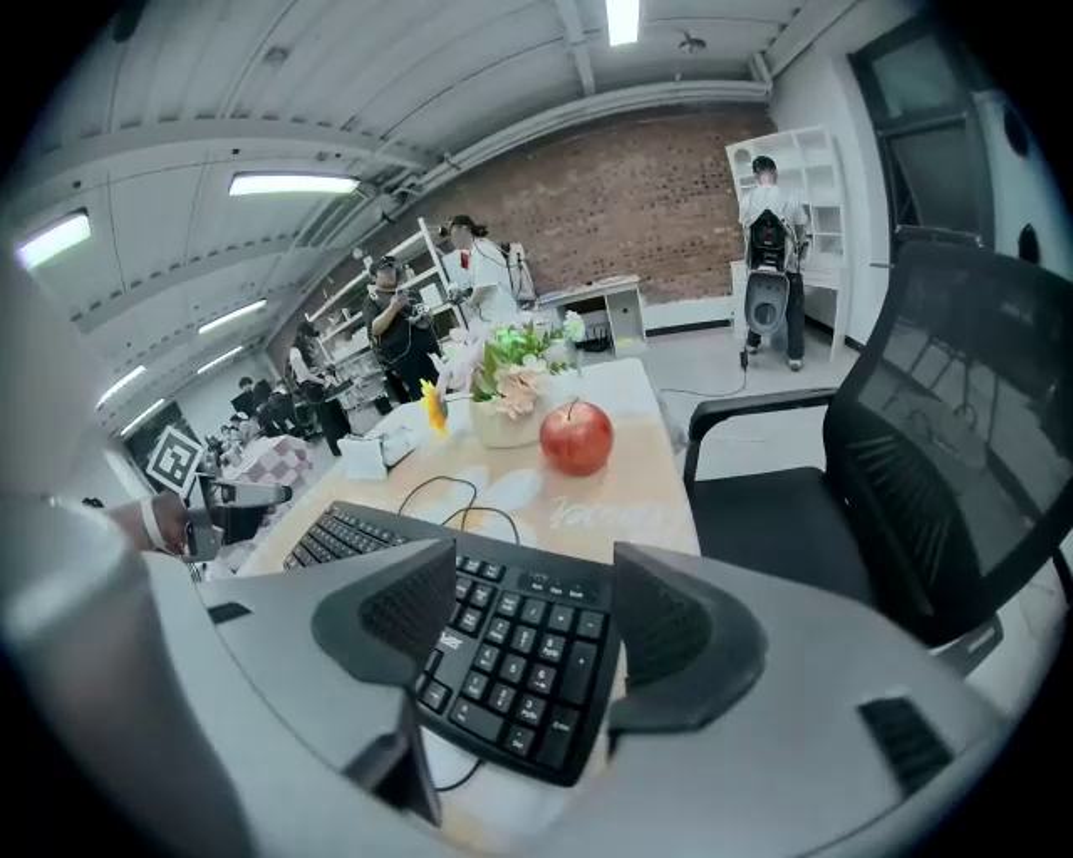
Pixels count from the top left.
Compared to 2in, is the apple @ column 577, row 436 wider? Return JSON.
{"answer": true}
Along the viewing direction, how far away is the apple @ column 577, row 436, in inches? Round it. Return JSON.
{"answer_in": 10}
